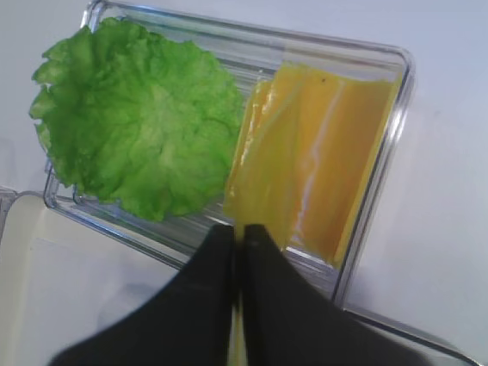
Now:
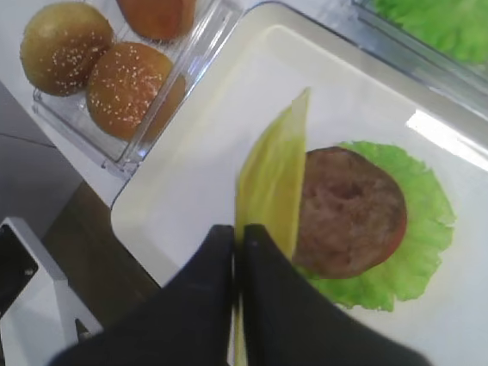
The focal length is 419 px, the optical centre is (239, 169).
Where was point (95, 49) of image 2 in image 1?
out of view
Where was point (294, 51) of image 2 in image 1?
[70, 225]
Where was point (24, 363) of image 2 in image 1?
out of view
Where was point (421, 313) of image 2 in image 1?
out of view
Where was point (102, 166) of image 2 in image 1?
out of view
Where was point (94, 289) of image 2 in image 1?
out of view
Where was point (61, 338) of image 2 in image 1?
out of view
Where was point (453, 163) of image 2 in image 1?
hidden
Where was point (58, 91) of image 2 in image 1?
out of view
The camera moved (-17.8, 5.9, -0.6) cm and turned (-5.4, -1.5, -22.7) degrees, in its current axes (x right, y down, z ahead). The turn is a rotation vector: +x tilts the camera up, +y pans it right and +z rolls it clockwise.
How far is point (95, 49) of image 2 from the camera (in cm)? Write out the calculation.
In image 1: out of view, so can't triangulate
Estimated depth ≈ 39.5 cm
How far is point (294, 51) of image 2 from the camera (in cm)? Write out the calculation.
In image 1: (70, 225)
Lens distortion: small
With the camera's turn undone = (70, 225) rotated by (5.4, 1.5, 22.7) degrees = (82, 119)
Parallax in x = 82 − 294 = -212 px
Pixels from centre = 82 − 239 = -157 px
Depth = (focal length × move right − pixels from centre × move ahead) / parallax = (419 × (-17.8) − (-157) × (-0.6)) / (-212) = (-7458.2 − 94.2) / (-212) = -7552.4 / (-212) = 35.6 cm
